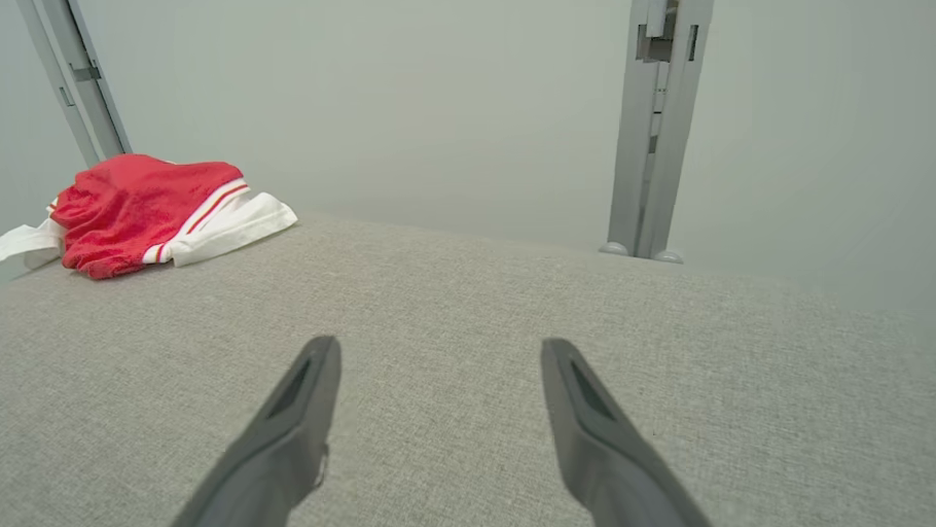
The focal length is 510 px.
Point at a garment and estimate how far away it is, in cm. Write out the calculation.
Position in the image: (150, 210)
Opposite edges: (4, 235), (251, 193)
Size in pixels = sqrt((251 - 4)^2 + (235 - 193)^2) = 251 px
True size: about 24.5 cm
Distance = focal length * true size / size in pixels = 510 * 24.5 / 251 = 49.8 cm
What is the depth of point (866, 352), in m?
0.271
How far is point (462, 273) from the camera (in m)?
0.385
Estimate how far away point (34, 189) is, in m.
0.932
